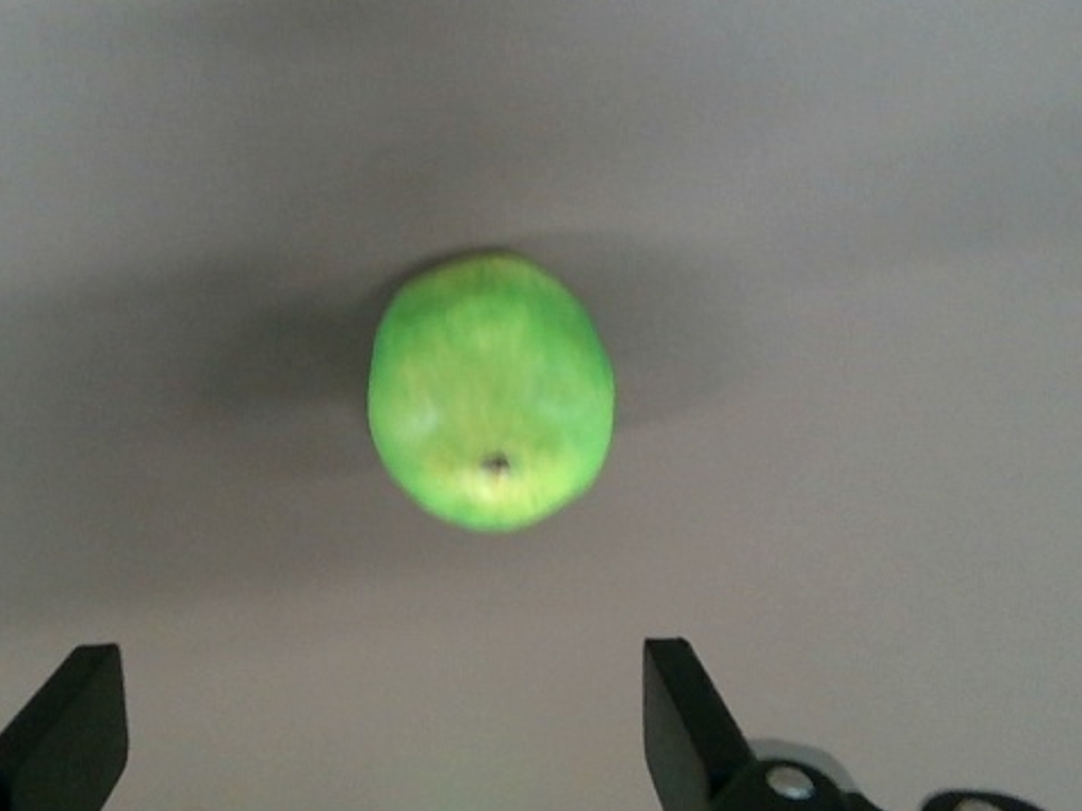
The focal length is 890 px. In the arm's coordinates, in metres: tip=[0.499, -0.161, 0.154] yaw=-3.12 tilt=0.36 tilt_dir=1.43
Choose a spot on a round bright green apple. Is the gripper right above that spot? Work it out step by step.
Round bright green apple: at (490, 395)
Where the gripper would land: (420, 385)
Error right in the image ~ 0.020 m
Error up in the image ~ 0.000 m
Image right, in the arm's axes = (cos(yaw), sin(yaw)) = (cos(-3.12), sin(-3.12)) = (-1.000, -0.022)
Image up, in the arm's axes = (-sin(yaw), cos(yaw)) = (0.022, -1.000)
Move = error right * image right + error up * image up = 0.020 * (-1.000, -0.022) + 0.000 * (0.022, -1.000) = (-0.020, 0.000) m
Goal = tip + move = (0.499, -0.161) + (-0.020, 0.000) = (0.479, -0.161) m
Length of the move = sqrt((-0.020)**2 + 0.000**2) = 0.02000 m
Lined up (within 0.02 m)? 0.02000 >= 0.02, so no
